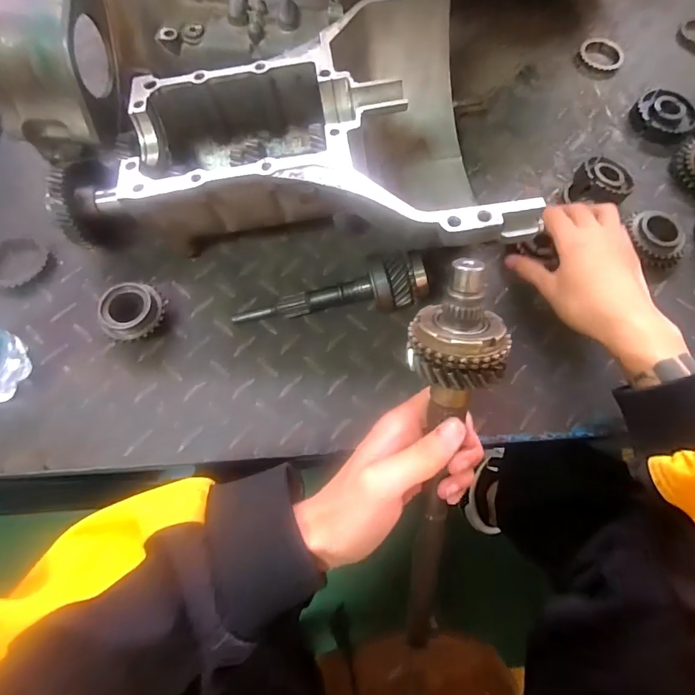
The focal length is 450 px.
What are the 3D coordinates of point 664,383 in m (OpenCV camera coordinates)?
(0.221, 0.023, 0.310)

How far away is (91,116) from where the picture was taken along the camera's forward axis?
1.234 ft

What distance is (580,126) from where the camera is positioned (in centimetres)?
48.1

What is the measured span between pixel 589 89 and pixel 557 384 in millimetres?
378

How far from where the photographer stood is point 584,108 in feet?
1.607

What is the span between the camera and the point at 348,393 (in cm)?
38.5

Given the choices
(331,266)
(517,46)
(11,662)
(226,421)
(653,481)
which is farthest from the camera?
(517,46)

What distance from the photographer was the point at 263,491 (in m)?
0.298

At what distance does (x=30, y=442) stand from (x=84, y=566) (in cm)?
14.0

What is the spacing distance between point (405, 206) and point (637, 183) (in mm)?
335

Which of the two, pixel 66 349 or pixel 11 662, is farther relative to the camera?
pixel 66 349

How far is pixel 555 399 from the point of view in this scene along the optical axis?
0.391m

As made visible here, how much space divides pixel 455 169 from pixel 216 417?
13.19 inches

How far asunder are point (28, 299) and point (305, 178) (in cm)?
27.2

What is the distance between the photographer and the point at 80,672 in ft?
0.819

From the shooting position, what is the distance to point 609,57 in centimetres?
51.5

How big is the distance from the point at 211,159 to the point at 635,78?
20.50 inches

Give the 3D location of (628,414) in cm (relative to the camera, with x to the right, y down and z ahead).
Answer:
(21.3, 4.8, 34.2)

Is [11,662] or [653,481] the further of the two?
[653,481]

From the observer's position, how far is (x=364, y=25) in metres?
0.387

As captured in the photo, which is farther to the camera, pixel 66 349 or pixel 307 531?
pixel 66 349

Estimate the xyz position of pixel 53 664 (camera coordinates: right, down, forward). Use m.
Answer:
(-0.146, 0.155, 0.250)

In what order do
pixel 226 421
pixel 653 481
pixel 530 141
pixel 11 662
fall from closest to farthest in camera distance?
pixel 11 662, pixel 653 481, pixel 226 421, pixel 530 141
